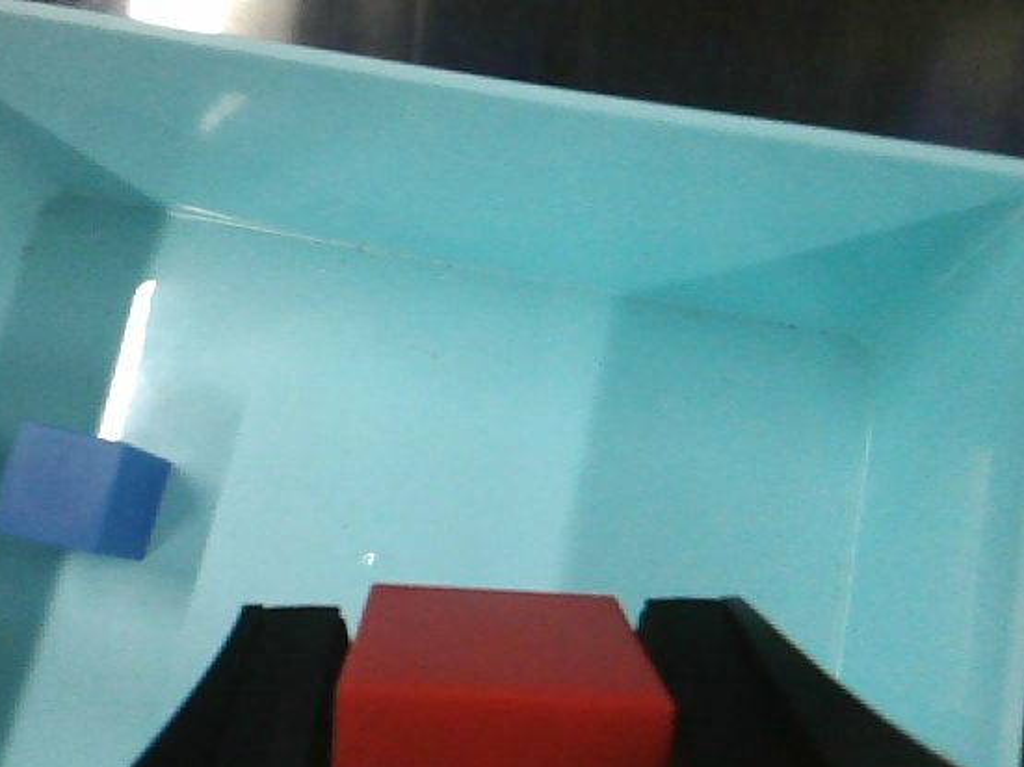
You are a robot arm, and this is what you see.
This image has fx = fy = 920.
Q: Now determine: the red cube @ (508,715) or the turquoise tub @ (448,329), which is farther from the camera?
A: The turquoise tub
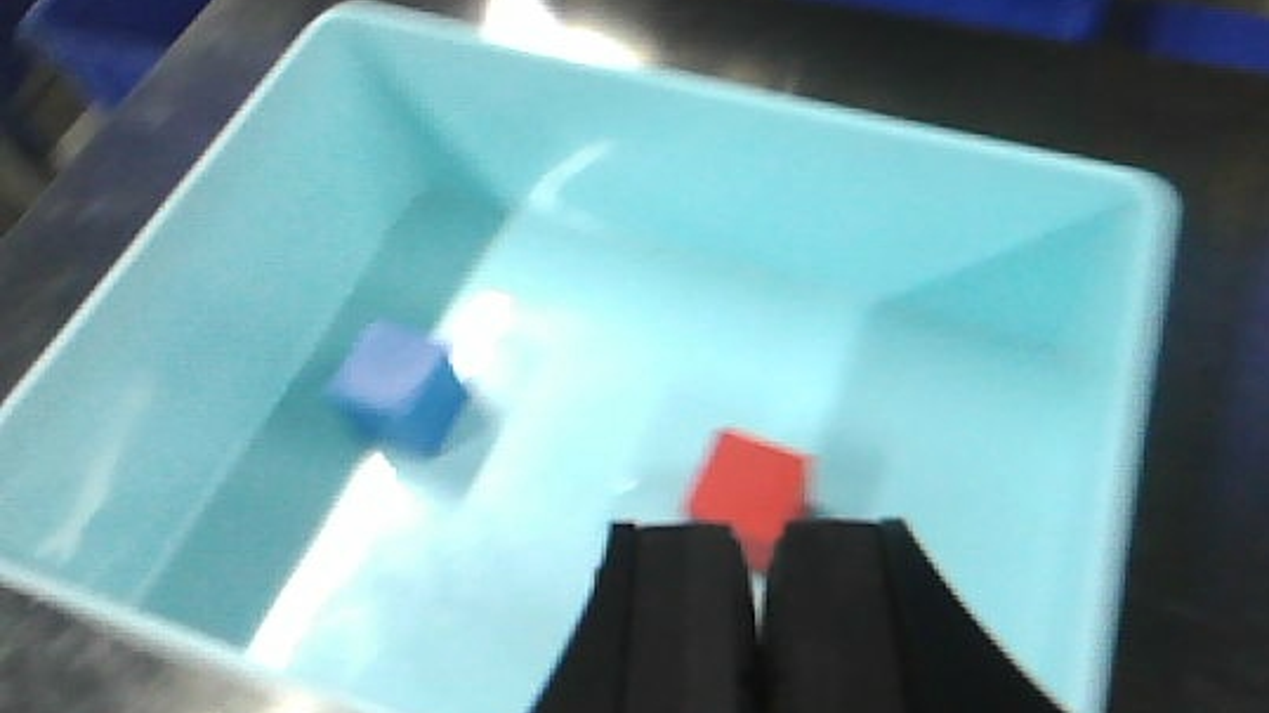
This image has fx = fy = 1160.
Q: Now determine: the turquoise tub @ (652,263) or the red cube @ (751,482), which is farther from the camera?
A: The turquoise tub
